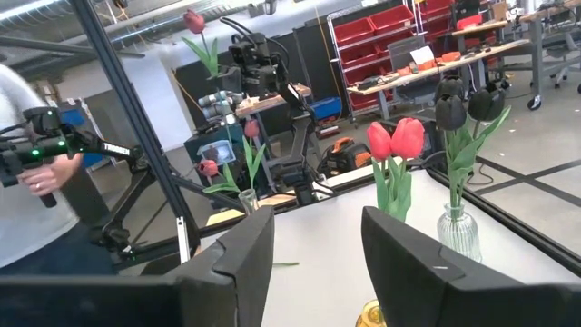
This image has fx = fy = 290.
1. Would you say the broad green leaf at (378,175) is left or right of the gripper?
right
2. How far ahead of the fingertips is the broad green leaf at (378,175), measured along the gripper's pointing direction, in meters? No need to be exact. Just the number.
0.24
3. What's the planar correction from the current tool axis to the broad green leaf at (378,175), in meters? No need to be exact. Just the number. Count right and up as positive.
(0.10, -0.08)
